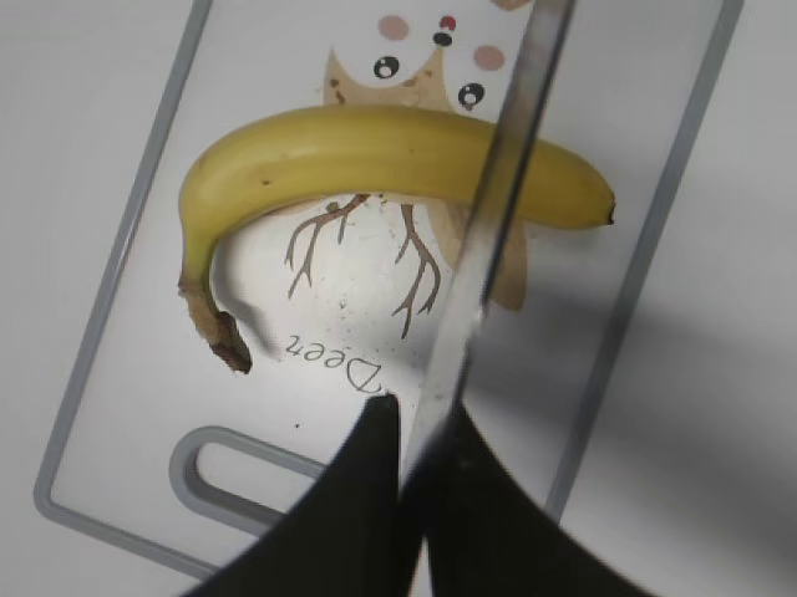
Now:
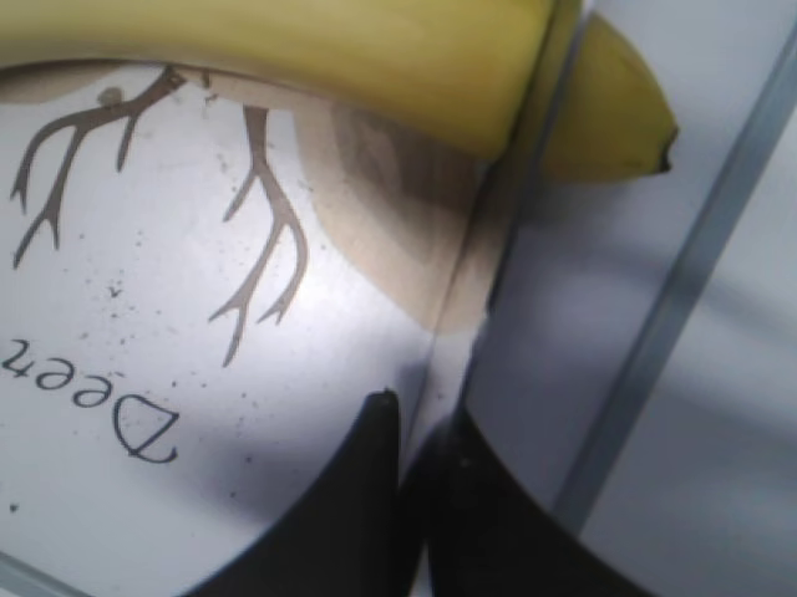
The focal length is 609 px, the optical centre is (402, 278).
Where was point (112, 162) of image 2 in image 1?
[336, 239]
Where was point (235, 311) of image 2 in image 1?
[405, 309]
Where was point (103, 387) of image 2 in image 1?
[340, 356]
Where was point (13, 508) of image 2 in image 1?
[297, 426]
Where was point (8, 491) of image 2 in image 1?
[293, 417]
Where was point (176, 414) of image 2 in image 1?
[379, 366]
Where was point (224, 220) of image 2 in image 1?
[395, 263]
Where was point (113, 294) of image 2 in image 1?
[342, 306]
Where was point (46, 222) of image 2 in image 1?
[304, 273]
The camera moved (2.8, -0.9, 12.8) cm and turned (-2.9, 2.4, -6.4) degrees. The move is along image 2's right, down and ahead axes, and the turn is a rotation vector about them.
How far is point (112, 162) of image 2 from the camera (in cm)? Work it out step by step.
In image 1: (336, 239)
Lens distortion: small
Without the rotation = (336, 239) rotated by (2.9, -2.4, 6.4) degrees = (316, 199)
Disparity in x = 316 − 112 = 204 px
Pixels from centre = 316 − 402 = -86 px
Depth = (focal length × move right − pixels from centre × move ahead) / disparity = (609 × 2.8 − (-86) × 12.8) / 204 = (1705.2 − (-1100.8)) / 204 = 2806 / 204 = 13.8 cm
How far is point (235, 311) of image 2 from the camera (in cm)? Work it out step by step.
In image 1: (405, 309)
Lens distortion: small
Without the rotation = (405, 309) rotated by (2.9, -2.4, 6.4) degrees = (378, 277)
Disparity in x = 378 − 235 = 143 px
Pixels from centre = 378 − 402 = -24 px
Depth = (focal length × move right − pixels from centre × move ahead) / disparity = (609 × 2.8 − (-24) × 12.8) / 143 = (1705.2 − (-307.2)) / 143 = 2012.4 / 143 = 14.1 cm
